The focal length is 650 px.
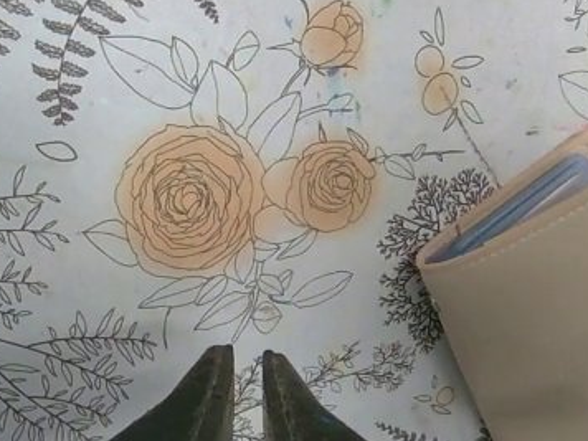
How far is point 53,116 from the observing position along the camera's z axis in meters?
0.15

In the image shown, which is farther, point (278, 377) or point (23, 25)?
point (23, 25)

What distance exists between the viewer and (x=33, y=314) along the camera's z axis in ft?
0.52

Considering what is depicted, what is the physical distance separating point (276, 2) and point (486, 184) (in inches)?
3.50

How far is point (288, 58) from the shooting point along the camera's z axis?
0.17 m

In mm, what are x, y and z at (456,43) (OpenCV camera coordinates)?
(46, -50, 195)

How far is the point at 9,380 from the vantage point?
6.22 inches

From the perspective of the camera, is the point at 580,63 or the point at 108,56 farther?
the point at 580,63

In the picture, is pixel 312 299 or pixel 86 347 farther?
pixel 312 299

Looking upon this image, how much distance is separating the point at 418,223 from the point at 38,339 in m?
0.12

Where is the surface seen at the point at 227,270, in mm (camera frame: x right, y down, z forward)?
(-19, 14, 178)

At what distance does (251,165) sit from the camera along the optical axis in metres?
0.17

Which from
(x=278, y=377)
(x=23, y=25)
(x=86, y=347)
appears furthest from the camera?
(x=86, y=347)

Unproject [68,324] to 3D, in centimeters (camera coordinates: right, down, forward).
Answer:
(-5.8, 2.7, 16.2)

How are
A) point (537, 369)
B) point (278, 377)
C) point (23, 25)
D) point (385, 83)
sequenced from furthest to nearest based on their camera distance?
1. point (537, 369)
2. point (385, 83)
3. point (23, 25)
4. point (278, 377)

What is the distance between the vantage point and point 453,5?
0.628 ft

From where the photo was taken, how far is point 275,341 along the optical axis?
18.9 centimetres

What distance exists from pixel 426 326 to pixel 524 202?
0.05 m

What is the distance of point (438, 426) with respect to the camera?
8.89 inches

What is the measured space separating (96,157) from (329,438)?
97 mm

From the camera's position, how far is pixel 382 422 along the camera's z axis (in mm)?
214

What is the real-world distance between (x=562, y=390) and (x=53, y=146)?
0.17m

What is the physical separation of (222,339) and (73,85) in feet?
0.26
